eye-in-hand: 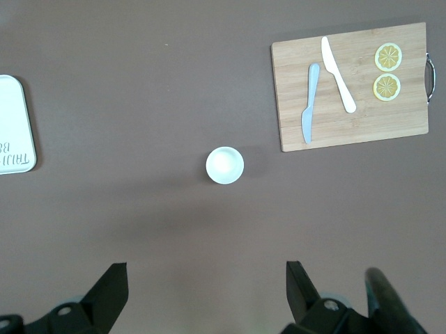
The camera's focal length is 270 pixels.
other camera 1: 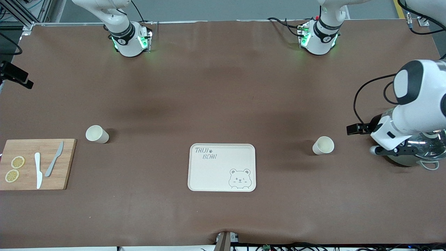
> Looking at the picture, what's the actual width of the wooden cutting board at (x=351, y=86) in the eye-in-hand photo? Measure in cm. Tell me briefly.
I'd put it at 33.5 cm.
